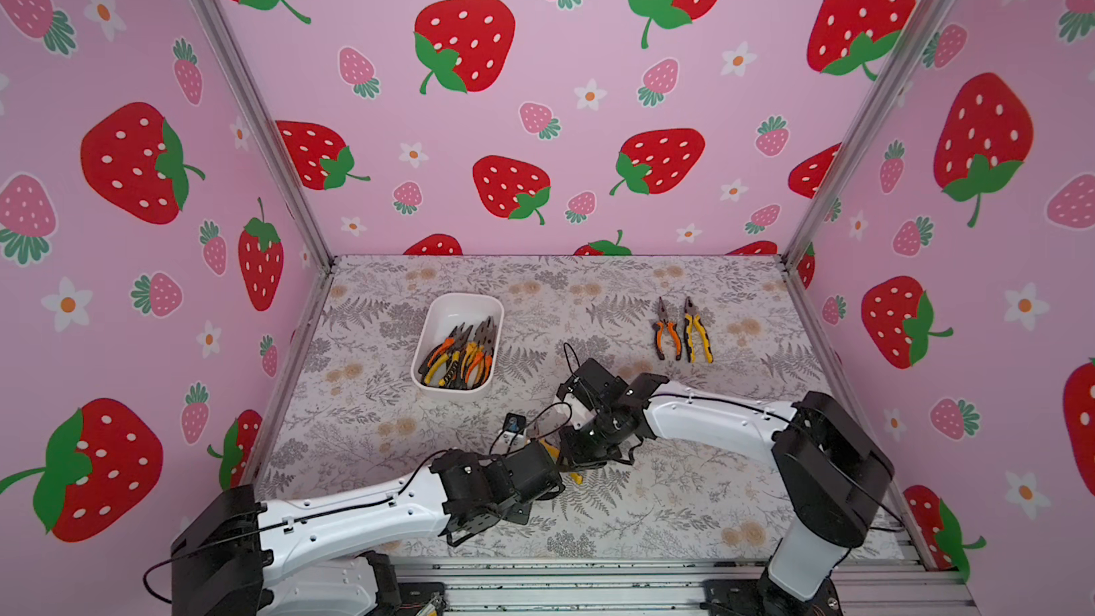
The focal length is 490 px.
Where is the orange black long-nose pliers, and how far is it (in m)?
(664, 322), 1.094 m
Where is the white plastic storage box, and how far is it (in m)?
(445, 313), 1.079 m
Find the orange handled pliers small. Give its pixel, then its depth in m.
(484, 356), 1.010 m
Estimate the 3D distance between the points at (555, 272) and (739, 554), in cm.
69.9
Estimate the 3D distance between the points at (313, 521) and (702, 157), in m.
0.980
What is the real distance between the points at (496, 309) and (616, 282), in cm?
31.7
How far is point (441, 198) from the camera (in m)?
1.143
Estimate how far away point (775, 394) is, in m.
0.995
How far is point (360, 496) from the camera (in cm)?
49.2
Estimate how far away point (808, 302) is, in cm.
120.9
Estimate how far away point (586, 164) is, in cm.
107.8
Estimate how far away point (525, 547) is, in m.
0.813
